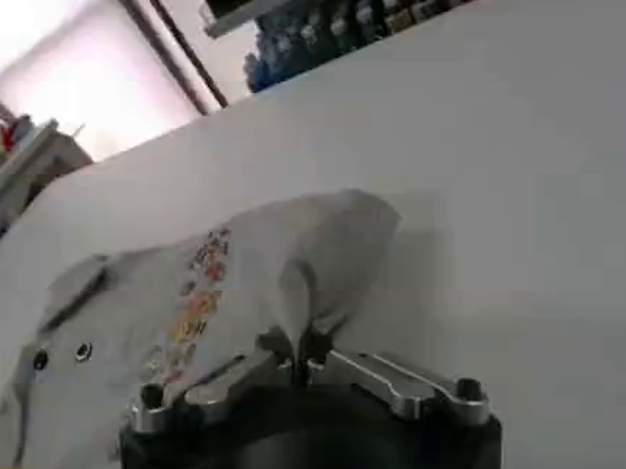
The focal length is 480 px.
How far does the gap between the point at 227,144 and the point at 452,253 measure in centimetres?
30.9

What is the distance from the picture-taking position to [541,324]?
0.197m

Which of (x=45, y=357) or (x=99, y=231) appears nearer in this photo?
(x=45, y=357)

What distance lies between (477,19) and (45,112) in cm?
280.6

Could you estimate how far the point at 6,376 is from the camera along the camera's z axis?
1.262 feet

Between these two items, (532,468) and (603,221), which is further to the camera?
(603,221)

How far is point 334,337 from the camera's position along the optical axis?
0.800ft

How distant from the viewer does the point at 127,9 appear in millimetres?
1987

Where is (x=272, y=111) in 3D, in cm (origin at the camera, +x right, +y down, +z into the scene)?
(-4.2, -12.5, 49.0)

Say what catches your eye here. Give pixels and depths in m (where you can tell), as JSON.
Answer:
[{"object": "white table", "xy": [568, 183], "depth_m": 0.240}, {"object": "folded grey shirt", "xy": [205, 314]}]

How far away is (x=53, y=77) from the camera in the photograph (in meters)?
2.419

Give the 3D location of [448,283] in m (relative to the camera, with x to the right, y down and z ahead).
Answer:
(0.064, 0.024, 0.233)

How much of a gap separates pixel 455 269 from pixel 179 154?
39.4cm

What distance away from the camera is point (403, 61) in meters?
0.418

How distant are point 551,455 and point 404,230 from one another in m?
0.136

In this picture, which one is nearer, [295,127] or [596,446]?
[596,446]

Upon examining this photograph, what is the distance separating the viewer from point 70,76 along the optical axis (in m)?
2.383

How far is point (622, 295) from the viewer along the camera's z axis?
0.190 meters
